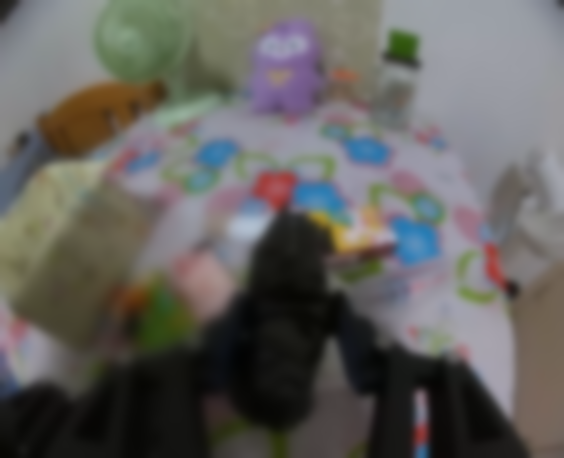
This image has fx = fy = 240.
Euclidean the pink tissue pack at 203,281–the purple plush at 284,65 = 15.1 inches
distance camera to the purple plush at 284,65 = 14.0 inches
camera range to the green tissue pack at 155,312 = 6.0 inches
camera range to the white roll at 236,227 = 8.4 inches
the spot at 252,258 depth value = 4.9 inches
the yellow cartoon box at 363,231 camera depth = 7.7 inches
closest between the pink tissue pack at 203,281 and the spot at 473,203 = The pink tissue pack at 203,281
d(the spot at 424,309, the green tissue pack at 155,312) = 8.6 inches
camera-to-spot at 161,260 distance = 8.3 inches
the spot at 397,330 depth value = 6.3 inches
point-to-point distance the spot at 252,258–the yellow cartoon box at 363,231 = 4.4 inches
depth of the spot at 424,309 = 6.6 inches
